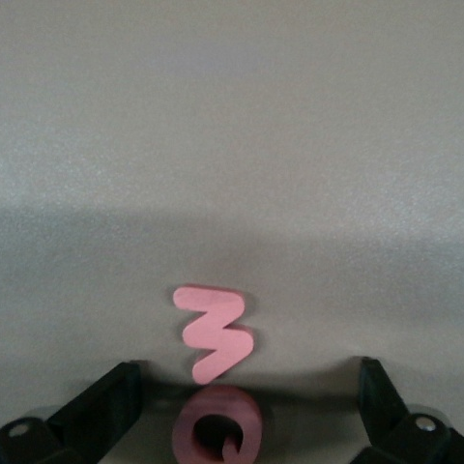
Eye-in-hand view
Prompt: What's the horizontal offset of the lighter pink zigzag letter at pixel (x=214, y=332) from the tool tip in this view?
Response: left by 1.0 cm

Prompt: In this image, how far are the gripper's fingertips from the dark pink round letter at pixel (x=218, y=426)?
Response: 2.8 cm

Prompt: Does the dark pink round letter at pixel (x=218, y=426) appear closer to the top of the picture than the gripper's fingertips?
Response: no

